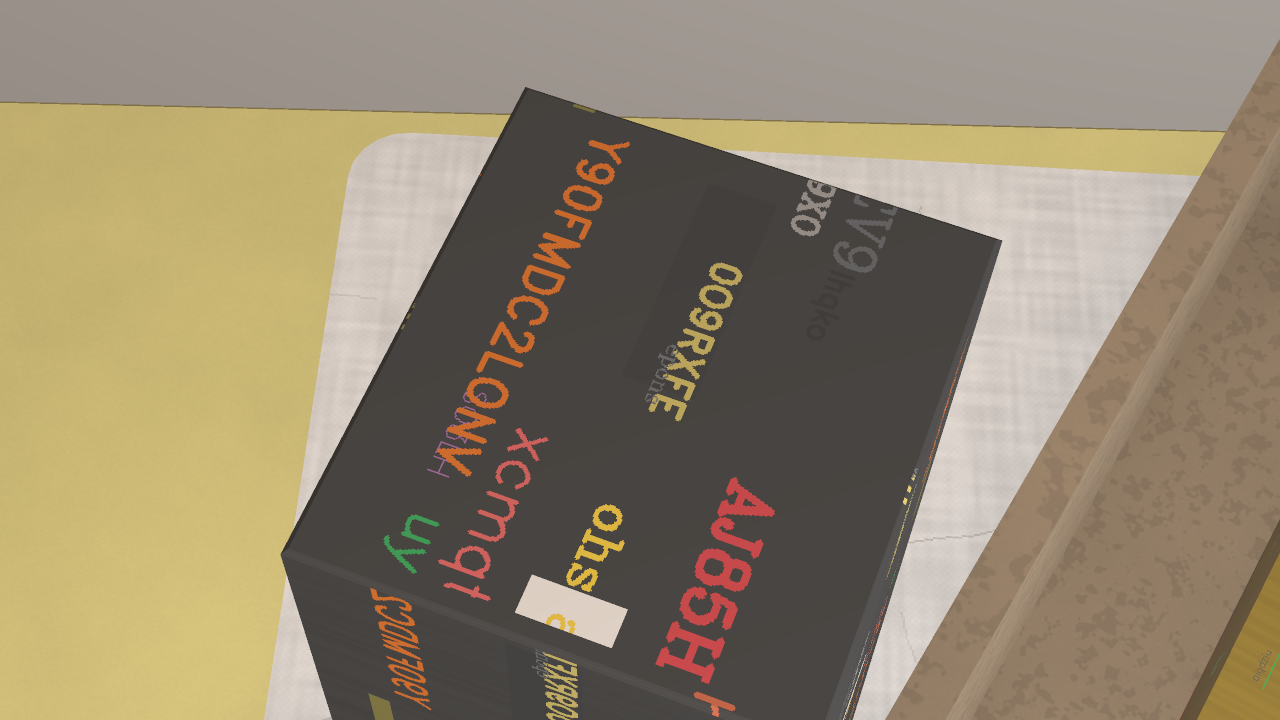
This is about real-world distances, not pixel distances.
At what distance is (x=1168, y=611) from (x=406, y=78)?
1.683 ft

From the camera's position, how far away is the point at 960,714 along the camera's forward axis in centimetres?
38.1

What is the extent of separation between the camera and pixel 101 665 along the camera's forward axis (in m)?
0.461

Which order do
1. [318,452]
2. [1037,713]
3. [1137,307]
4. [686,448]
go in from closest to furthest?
[686,448] < [1137,307] < [1037,713] < [318,452]

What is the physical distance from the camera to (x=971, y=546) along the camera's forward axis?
48.0 centimetres

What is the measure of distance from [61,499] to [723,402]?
26.7cm

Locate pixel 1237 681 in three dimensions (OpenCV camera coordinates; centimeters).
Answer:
(12.4, 6.6, 42.0)

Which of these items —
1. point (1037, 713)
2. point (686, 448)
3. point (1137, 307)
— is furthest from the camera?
point (1037, 713)

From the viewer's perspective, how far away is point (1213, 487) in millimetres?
486

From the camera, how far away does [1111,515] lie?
1.580 ft

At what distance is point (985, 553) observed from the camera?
34.7 centimetres

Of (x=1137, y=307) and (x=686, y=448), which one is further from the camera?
(x=1137, y=307)

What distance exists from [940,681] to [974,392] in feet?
0.575

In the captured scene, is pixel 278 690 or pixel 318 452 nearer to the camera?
pixel 278 690

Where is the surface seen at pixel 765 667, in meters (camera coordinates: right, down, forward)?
(0.015, 0.037, 0.243)

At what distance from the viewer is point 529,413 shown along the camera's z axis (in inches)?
10.21

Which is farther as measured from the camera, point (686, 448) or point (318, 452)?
point (318, 452)

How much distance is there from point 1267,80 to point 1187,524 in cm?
12.4

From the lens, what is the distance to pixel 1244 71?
2.888 feet

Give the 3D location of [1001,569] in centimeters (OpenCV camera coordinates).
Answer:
(6.1, 3.6, 34.5)

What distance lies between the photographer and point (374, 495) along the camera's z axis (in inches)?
9.96

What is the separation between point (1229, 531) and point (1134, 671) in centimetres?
4.4

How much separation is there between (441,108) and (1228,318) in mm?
477
